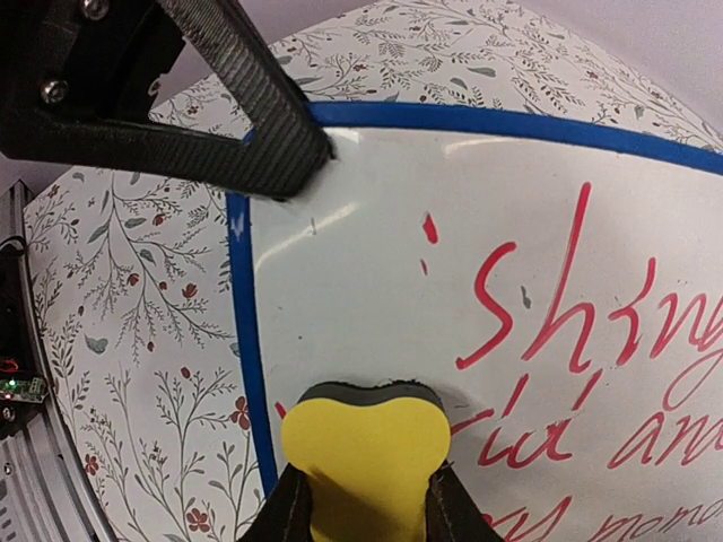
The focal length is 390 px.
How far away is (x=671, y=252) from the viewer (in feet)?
0.257

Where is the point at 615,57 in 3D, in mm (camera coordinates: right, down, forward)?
(337, -284, 385)

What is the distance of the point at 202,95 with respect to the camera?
370mm

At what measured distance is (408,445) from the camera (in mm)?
78

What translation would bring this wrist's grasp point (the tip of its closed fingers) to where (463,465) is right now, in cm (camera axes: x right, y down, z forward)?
(2.7, 0.4, 0.5)

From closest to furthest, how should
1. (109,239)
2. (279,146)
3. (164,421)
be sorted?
(279,146) → (164,421) → (109,239)

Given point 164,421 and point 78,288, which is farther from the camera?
point 78,288

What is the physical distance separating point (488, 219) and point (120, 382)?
26.3 centimetres

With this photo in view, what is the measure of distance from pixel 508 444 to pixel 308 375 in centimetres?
5.9

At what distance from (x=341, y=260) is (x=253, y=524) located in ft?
0.199

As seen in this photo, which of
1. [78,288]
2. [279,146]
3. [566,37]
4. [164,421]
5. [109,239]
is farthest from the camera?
[566,37]

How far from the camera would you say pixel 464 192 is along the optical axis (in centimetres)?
8.0

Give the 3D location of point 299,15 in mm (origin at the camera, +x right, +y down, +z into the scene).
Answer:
(-84, -338, 431)

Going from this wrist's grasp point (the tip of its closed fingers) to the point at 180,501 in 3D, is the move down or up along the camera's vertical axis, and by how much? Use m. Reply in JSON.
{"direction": "down", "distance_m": 0.091}

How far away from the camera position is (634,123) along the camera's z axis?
318 millimetres

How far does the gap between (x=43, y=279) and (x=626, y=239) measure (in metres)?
0.410

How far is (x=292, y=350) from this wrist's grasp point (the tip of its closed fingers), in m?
0.037

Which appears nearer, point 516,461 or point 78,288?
point 516,461

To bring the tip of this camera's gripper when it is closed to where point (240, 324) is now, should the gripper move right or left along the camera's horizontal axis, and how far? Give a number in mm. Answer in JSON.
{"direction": "left", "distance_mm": 33}

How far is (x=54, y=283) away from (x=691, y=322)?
1.367ft

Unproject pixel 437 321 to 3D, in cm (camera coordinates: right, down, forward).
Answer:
(1.7, 1.2, 8.8)

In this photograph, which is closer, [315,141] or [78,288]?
[315,141]

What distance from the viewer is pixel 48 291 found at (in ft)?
0.872

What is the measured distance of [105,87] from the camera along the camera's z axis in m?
0.074

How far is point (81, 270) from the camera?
27.4cm

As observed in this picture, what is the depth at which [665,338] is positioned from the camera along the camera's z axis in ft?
0.279

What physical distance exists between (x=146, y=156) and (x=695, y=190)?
5.29 inches
